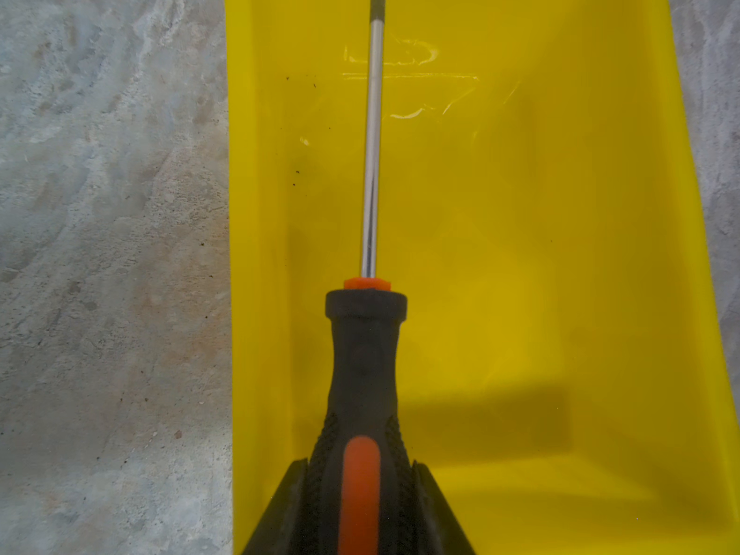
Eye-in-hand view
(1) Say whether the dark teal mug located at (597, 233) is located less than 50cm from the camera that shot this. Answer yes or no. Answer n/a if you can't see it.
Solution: n/a
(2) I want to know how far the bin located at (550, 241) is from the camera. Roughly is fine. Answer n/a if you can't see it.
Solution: 19cm
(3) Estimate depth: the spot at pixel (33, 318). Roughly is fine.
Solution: 16cm
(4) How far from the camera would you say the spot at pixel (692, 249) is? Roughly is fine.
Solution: 12cm
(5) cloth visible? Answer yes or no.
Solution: no
